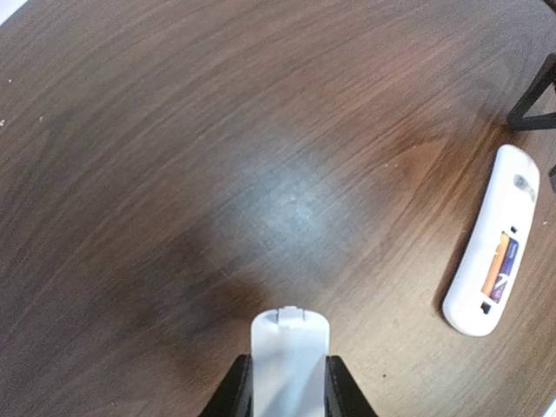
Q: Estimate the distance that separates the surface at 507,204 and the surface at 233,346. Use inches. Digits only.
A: 7.9
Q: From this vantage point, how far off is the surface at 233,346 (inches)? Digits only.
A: 6.1
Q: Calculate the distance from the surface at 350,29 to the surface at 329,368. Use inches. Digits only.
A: 8.9
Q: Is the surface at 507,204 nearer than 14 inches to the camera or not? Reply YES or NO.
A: YES.
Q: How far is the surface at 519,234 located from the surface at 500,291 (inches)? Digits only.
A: 1.7
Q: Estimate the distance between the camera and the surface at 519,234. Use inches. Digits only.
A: 6.2
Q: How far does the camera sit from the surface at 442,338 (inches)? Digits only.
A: 6.4
